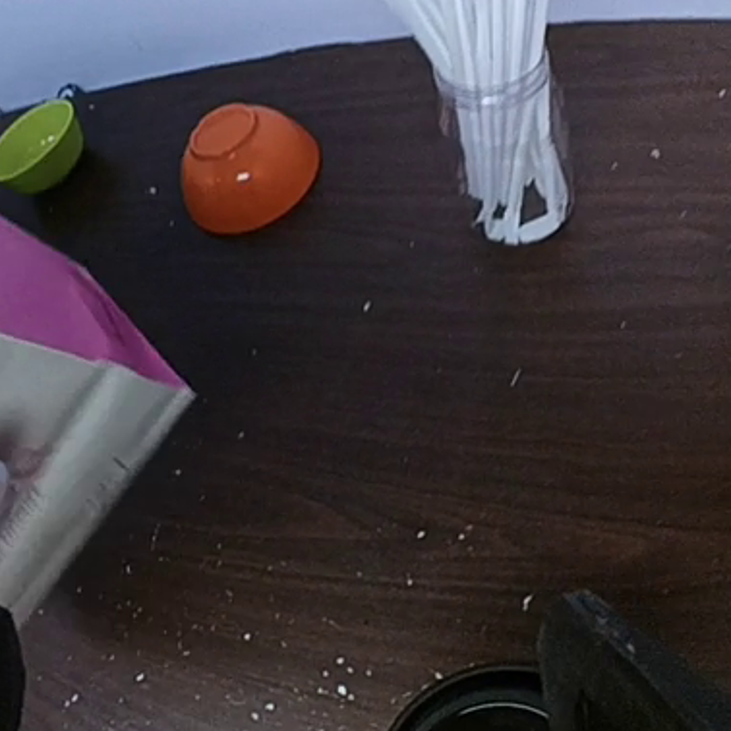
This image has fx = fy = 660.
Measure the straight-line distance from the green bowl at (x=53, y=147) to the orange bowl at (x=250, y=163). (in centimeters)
23.7 cm.
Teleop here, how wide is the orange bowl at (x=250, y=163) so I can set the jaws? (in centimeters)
10.4 cm.
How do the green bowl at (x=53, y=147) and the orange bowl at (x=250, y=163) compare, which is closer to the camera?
The orange bowl.
